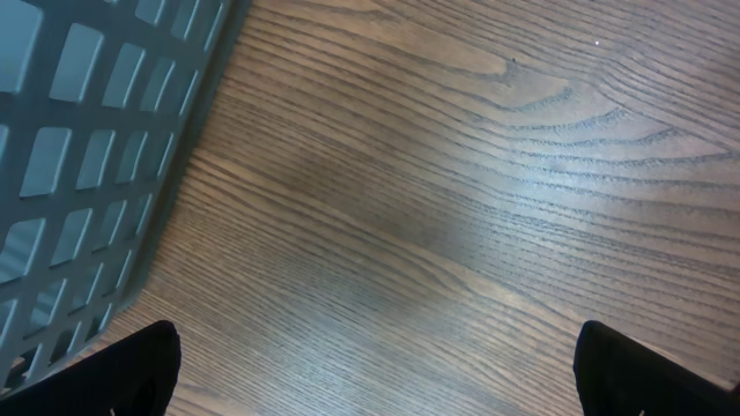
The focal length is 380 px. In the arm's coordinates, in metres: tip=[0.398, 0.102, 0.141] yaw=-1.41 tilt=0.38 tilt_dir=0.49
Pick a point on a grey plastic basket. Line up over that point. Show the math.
Grey plastic basket: pixel (111, 64)
Where the gripper would land: (400, 239)
Gap right in the picture ≈ -0.106 m
Gap up in the picture ≈ 0.083 m
Picture right, in the arm's axes = (cos(yaw), sin(yaw)) = (cos(-1.41), sin(-1.41)) = (0.160, -0.987)
Picture up, in the arm's axes = (-sin(yaw), cos(yaw)) = (0.987, 0.160)
Move = gap right * picture right + gap up * picture up = -0.106 * (0.160, -0.987) + 0.083 * (0.987, 0.160) = (0.065, 0.118) m
Goal = tip + move = (0.398, 0.102) + (0.065, 0.118) = (0.463, 0.220) m
Distance to move = sqrt(0.065^2 + 0.118^2) = 0.135 m
Lined up to begin with (within 0.02 m)? 0.135 >= 0.02, so no
